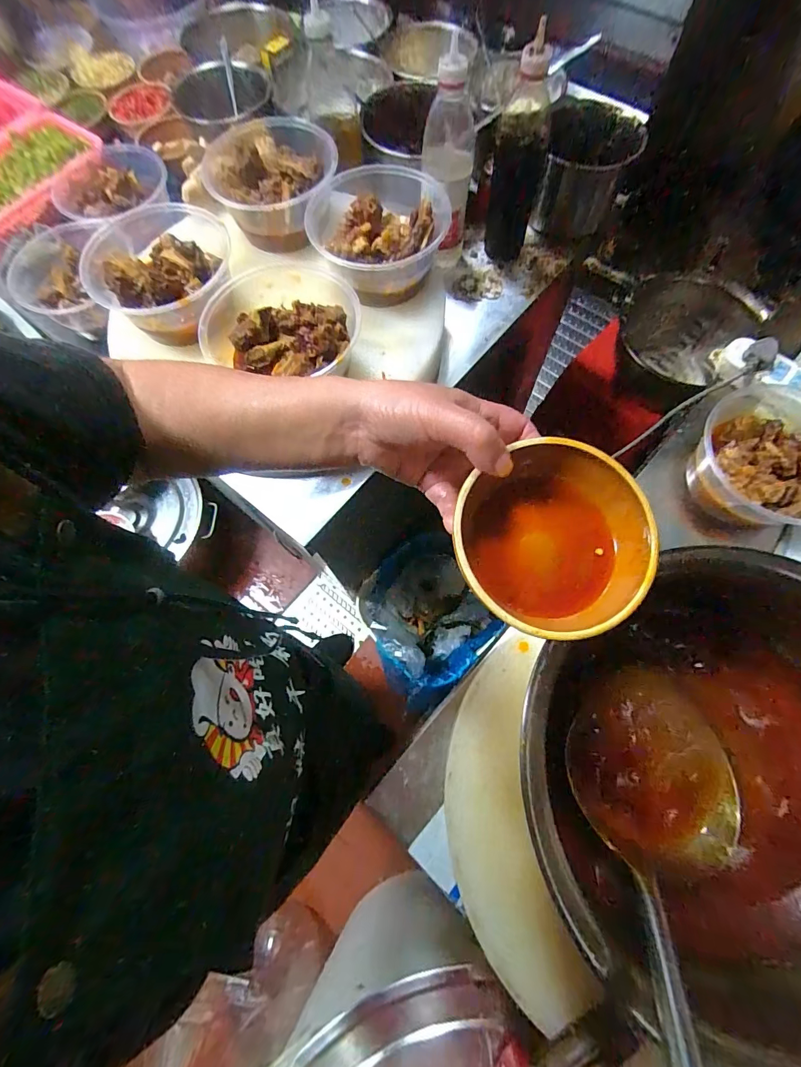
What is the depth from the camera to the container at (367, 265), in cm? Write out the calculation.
Edge pixels: (303, 223), (450, 223)
Physical size parallel to the image plane ~ 18.4 cm
Apparent size = 450 - 303 = 147 px
Focal length ~ 420 px
Depth = focal length * physical size / apparent size = 420 * 18.4 / 147 = 52.6 cm
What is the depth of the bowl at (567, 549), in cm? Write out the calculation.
Edge pixels: (451, 536), (658, 536)
Physical size parallel to the image plane ~ 12.7 cm
Apparent size = 658 - 451 = 207 px
Depth = focal length * physical size / apparent size = 420 * 12.7 / 207 = 25.8 cm
